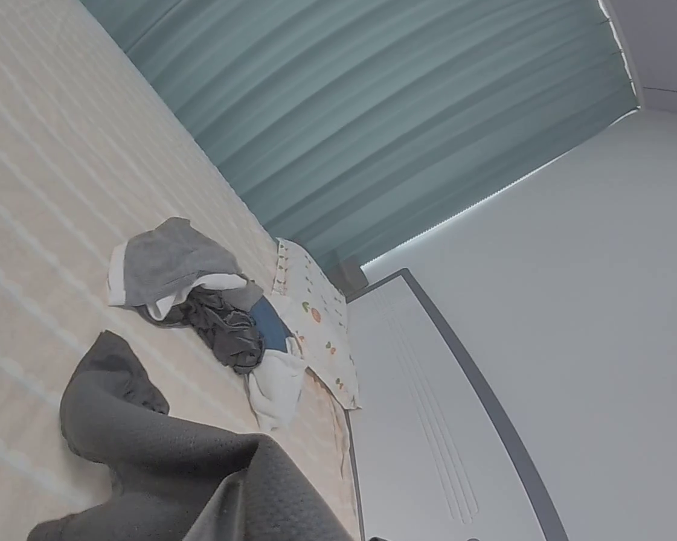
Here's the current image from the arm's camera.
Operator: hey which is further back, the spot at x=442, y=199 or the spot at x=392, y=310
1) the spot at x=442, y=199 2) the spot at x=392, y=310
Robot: 1
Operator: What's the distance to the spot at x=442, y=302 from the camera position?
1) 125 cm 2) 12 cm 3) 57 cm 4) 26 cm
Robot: 1
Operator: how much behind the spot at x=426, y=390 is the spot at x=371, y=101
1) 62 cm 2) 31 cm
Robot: 1
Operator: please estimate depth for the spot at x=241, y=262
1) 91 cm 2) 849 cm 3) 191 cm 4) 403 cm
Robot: 1
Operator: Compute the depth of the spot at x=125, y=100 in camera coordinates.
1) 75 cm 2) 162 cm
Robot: 1
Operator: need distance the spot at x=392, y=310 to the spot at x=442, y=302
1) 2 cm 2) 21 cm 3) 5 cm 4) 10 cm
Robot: 2
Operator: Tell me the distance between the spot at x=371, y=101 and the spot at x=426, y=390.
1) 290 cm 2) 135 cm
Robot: 2
